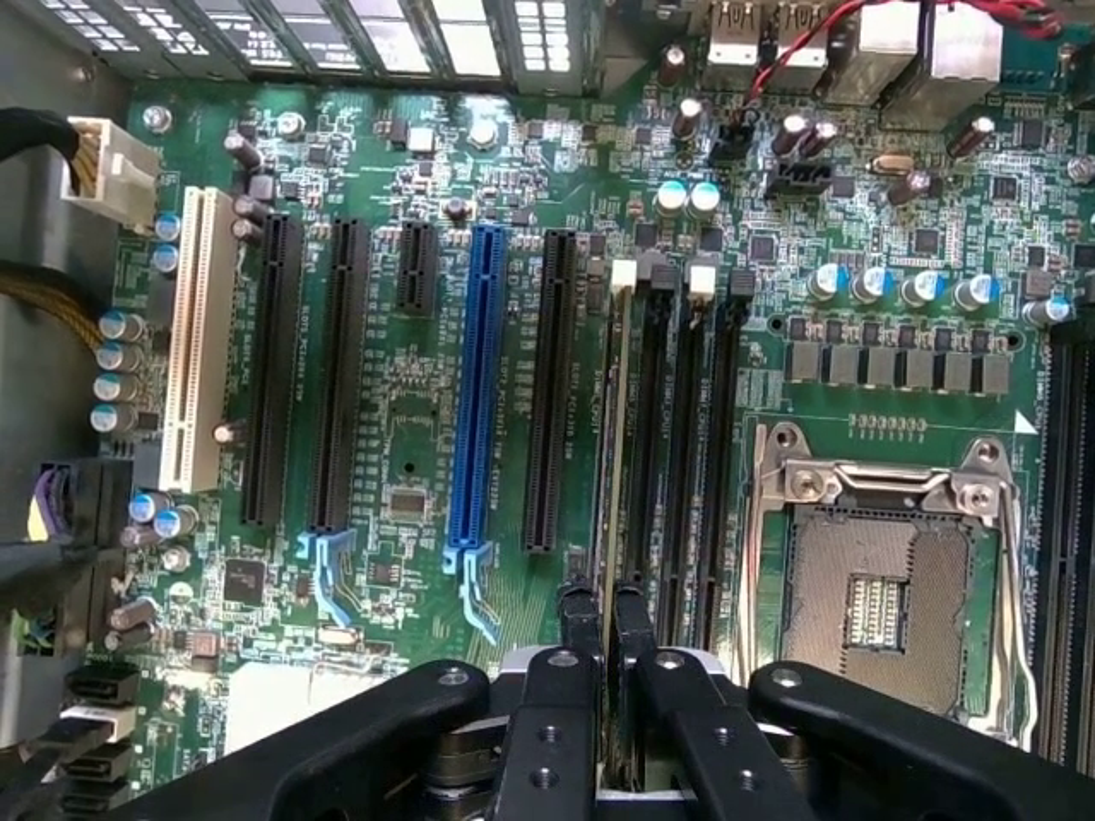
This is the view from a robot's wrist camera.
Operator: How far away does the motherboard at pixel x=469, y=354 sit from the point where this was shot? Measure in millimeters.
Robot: About 188 millimeters
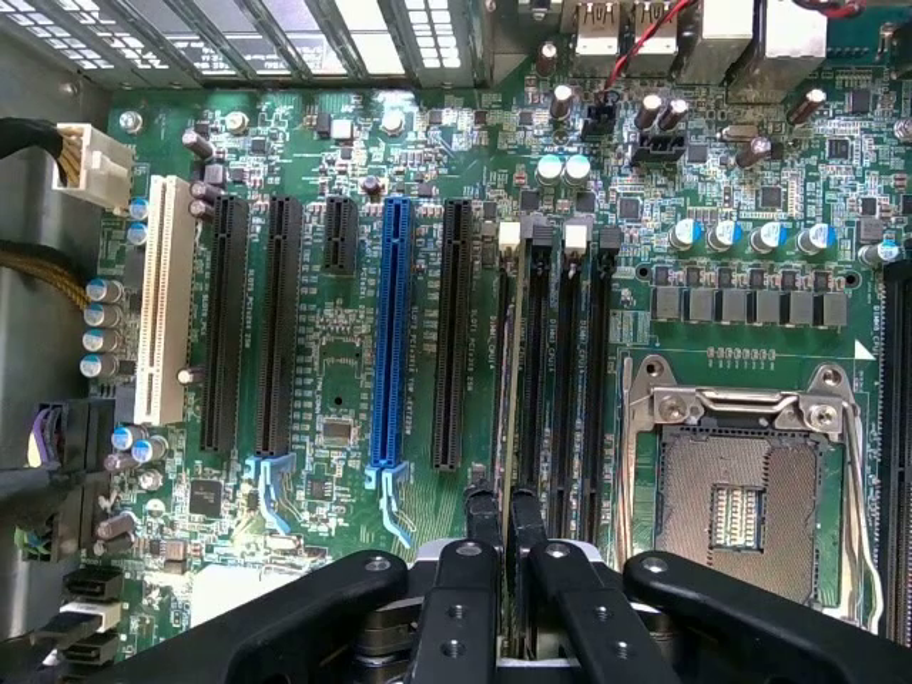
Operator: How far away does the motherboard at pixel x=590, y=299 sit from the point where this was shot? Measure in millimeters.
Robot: About 187 millimeters
